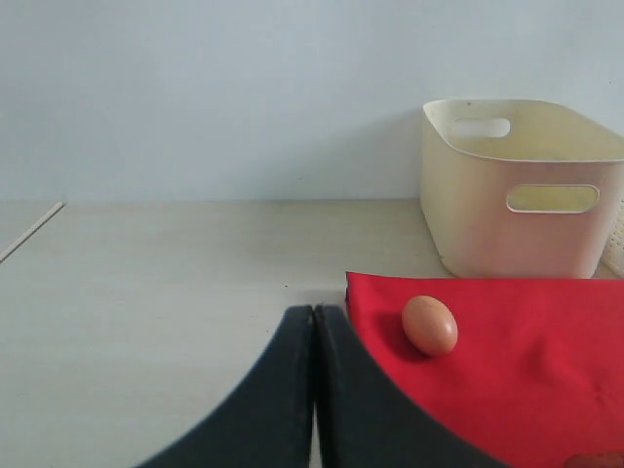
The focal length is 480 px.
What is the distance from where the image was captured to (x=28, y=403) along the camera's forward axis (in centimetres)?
37.6

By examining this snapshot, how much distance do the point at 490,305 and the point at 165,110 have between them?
1.547ft

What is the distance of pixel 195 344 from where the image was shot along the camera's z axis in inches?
16.81

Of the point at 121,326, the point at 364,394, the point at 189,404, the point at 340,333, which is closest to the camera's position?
the point at 364,394

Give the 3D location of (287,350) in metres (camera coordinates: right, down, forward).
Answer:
(-0.004, 0.027, 0.092)

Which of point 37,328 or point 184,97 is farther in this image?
point 184,97

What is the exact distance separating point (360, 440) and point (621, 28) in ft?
2.316

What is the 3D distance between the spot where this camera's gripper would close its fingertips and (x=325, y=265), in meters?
0.423

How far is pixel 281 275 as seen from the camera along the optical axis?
522 millimetres

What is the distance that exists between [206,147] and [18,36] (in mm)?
267

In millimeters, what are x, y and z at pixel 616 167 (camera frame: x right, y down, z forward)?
(273, -40, 432)

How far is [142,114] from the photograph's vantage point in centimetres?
65.3

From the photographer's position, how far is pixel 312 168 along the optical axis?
68.2 cm

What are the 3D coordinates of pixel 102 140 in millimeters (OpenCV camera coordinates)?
(-287, -99, 670)

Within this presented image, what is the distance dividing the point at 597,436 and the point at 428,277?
218 millimetres

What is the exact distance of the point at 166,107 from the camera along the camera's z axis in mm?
648

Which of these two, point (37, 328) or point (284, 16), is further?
point (284, 16)

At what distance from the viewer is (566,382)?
37.3cm

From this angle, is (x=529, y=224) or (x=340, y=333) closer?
(x=340, y=333)

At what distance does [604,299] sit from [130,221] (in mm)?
561

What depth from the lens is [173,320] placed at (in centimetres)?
45.7

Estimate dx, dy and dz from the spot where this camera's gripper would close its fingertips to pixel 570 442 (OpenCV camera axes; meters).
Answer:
(0.172, 0.122, 0.204)

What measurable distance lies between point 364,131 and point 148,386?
422 mm

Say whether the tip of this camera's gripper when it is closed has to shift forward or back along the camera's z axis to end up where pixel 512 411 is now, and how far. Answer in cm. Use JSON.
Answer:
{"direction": "forward", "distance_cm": 22.8}

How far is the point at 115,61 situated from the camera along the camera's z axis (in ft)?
2.047

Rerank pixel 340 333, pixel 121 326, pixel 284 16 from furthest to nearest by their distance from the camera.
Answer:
pixel 284 16, pixel 121 326, pixel 340 333

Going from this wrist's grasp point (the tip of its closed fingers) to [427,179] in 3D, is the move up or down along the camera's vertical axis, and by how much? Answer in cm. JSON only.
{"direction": "up", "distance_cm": 7.4}
